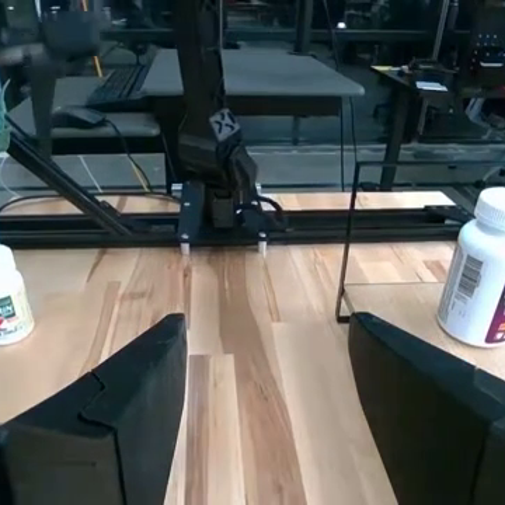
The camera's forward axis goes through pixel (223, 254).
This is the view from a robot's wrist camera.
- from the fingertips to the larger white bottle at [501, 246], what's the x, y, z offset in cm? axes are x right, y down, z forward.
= (19.9, -2.5, 24.0)
